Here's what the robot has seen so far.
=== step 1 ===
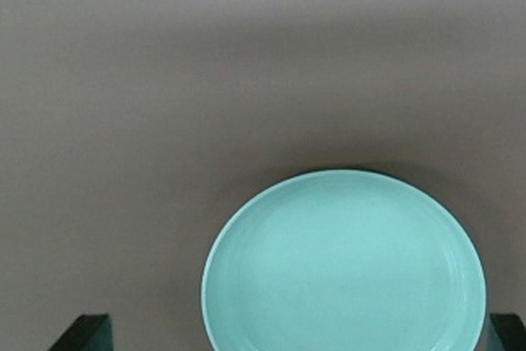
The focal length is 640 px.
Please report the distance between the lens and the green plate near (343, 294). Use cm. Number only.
46.1
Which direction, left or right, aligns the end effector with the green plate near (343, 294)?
right
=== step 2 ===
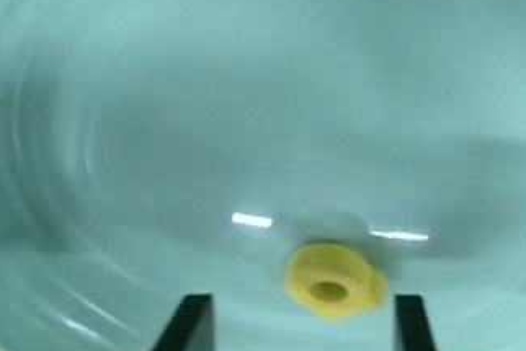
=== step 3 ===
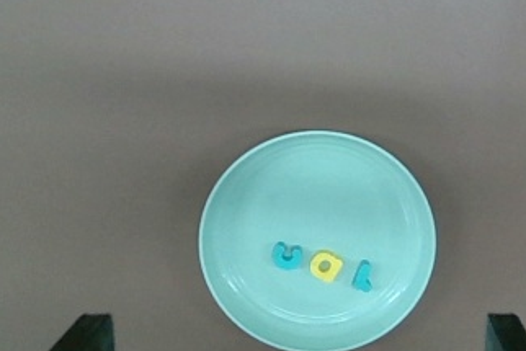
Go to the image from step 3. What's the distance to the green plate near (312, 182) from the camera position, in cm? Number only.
54.2
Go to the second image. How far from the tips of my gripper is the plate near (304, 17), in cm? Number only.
8.3
